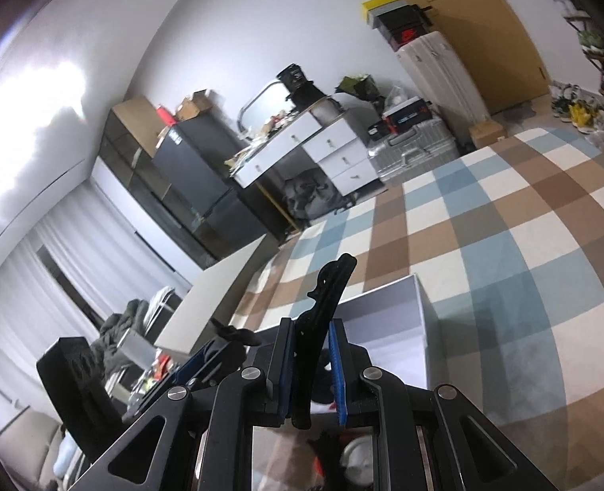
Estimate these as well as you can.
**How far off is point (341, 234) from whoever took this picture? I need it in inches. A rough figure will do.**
Point (341, 234) sits about 18 inches away.

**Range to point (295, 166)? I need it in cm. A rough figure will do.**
Approximately 215 centimeters.

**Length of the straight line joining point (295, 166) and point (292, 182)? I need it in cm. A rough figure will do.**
It comes to 23 centimeters.

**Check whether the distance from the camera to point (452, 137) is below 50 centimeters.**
No.

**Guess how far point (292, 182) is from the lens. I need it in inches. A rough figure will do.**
About 80 inches.

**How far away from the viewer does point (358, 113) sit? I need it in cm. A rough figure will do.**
The depth is 166 centimeters.

